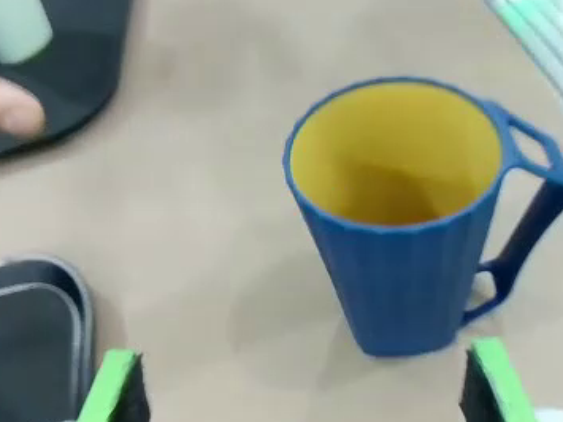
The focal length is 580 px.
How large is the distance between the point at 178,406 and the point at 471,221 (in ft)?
0.566

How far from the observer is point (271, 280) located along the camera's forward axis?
307 mm

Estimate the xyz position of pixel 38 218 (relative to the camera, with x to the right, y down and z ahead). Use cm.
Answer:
(-16.8, 0.5, 37.5)

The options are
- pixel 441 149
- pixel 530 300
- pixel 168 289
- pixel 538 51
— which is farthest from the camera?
pixel 538 51

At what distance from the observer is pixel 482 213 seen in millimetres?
175

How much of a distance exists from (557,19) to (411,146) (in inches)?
20.65

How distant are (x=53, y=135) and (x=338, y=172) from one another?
28.0 cm

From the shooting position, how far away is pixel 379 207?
0.260 m

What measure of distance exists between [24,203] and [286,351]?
0.757 feet

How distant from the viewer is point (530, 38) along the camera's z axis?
60.4 centimetres

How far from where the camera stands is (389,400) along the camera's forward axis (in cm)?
25.2

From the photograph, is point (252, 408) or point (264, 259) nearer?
point (252, 408)

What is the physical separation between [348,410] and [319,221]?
0.374 feet

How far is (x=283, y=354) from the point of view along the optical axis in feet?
0.913

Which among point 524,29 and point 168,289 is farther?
point 524,29

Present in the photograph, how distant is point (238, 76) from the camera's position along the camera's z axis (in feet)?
1.418

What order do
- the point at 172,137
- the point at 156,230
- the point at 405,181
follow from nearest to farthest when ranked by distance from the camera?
the point at 405,181, the point at 156,230, the point at 172,137

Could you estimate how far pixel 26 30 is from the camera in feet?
1.672

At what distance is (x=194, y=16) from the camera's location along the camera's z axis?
50.7 centimetres

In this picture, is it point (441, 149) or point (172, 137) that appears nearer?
point (441, 149)

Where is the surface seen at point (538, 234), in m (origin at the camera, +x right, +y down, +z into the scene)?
(0.105, 0.010, 0.220)

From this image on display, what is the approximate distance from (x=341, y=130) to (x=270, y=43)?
254mm

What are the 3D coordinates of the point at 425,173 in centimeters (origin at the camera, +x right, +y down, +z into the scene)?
(6.2, -1.6, 24.1)
